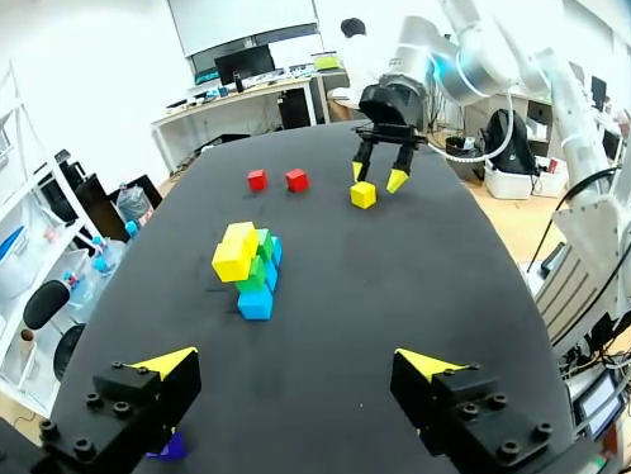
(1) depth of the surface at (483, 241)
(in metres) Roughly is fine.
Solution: 0.34 m
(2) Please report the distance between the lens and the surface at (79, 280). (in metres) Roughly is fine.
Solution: 1.01 m
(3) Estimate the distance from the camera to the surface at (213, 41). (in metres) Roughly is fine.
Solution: 2.52 m
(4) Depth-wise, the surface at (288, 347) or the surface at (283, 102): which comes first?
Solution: the surface at (288, 347)
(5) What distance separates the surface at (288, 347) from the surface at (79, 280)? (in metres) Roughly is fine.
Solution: 1.45 m
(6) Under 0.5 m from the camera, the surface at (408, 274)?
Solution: yes
